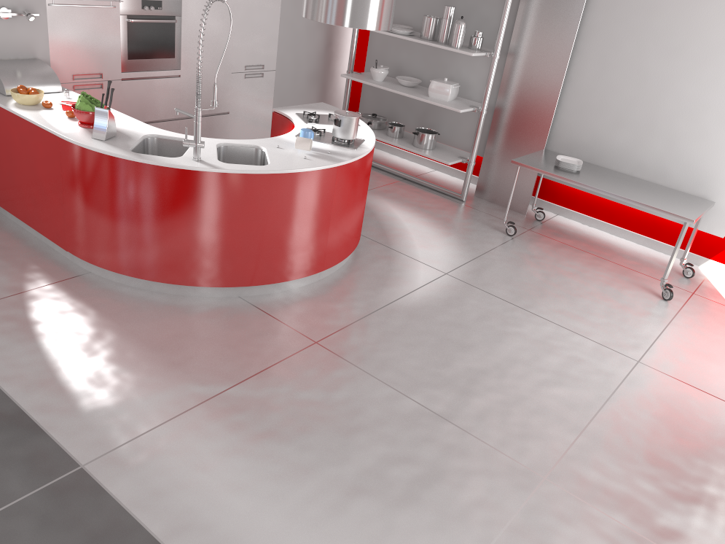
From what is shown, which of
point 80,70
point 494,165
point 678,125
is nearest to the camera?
point 80,70

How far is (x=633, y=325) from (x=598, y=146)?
196cm

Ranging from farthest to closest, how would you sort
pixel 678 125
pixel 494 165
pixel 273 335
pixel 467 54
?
pixel 494 165 → pixel 467 54 → pixel 678 125 → pixel 273 335

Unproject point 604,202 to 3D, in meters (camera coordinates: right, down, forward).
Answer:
(2.36, -0.68, 6.29)

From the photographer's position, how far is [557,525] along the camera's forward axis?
287 cm

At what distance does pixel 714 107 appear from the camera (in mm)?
5233

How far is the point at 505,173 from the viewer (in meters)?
6.46

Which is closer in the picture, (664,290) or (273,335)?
(273,335)

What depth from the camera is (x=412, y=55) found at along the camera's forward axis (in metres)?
6.82

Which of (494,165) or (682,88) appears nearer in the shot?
(682,88)

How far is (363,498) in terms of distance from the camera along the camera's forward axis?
2845 millimetres

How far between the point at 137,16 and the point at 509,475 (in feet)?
14.9

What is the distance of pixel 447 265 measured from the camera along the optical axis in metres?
5.14

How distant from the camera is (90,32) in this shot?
504 centimetres

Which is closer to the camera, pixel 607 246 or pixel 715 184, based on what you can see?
pixel 715 184

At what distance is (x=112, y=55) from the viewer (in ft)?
17.2

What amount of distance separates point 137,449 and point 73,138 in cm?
198

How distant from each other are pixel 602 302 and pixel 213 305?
290cm

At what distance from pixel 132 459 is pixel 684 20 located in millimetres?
5155

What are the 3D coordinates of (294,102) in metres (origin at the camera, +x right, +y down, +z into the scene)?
(-0.76, -1.87, 7.13)

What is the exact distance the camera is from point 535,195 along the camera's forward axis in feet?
20.6

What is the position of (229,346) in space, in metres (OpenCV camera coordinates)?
(-0.76, 0.43, 3.72)

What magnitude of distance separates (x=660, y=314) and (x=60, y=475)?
4181 mm
